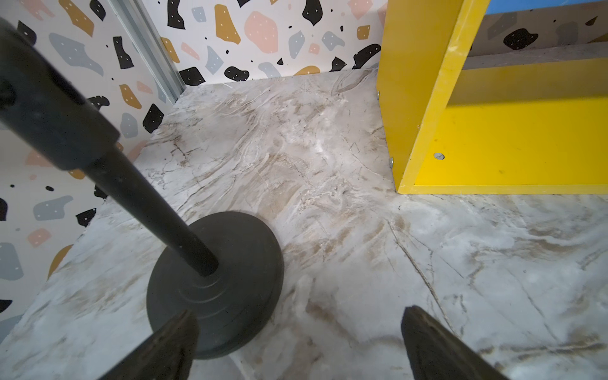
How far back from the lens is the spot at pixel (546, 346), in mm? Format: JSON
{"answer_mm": 132}

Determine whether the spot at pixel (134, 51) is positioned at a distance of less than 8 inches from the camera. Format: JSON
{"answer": false}

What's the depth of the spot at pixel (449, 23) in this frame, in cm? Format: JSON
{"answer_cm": 11.7}

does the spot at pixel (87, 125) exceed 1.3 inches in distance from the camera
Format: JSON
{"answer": true}

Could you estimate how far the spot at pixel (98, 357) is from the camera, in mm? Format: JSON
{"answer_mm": 158}

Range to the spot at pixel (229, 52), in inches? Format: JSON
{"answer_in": 15.6}

